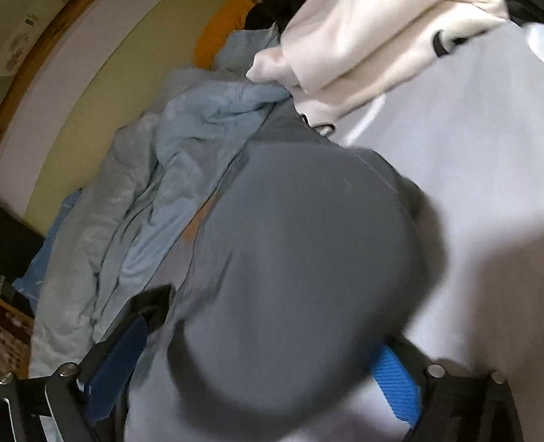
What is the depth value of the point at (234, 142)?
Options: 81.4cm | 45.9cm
45.9cm
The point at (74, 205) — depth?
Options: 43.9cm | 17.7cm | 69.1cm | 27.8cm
69.1cm
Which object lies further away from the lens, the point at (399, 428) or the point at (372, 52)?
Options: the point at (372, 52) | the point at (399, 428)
the point at (372, 52)
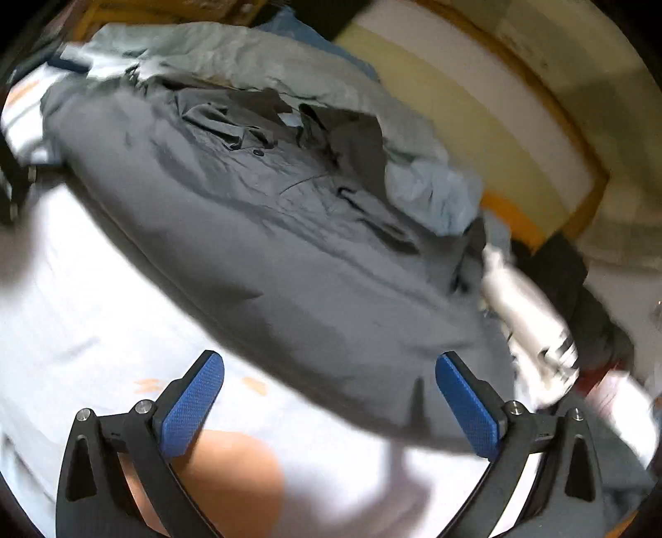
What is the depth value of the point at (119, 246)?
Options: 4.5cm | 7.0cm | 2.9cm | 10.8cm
10.8cm
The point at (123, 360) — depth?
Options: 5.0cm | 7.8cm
7.8cm
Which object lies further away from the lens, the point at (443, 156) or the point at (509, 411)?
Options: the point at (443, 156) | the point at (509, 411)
the point at (443, 156)
